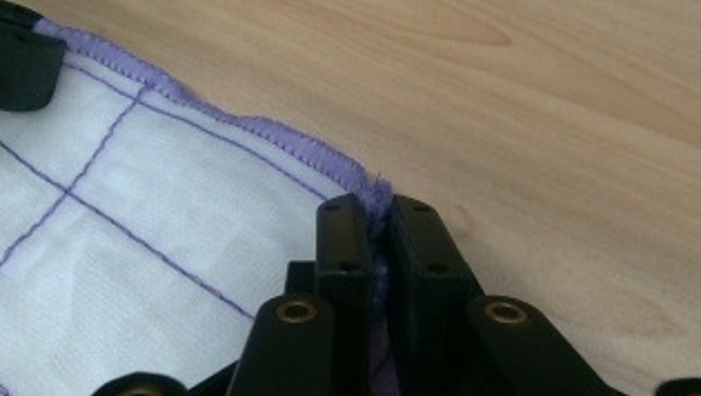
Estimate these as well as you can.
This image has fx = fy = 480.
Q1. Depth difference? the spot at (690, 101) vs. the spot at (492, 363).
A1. 8.1 cm.

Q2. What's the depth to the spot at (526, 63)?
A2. 15.1 cm.

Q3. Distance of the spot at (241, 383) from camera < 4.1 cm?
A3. No.

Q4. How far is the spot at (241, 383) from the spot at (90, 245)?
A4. 9.0 cm.

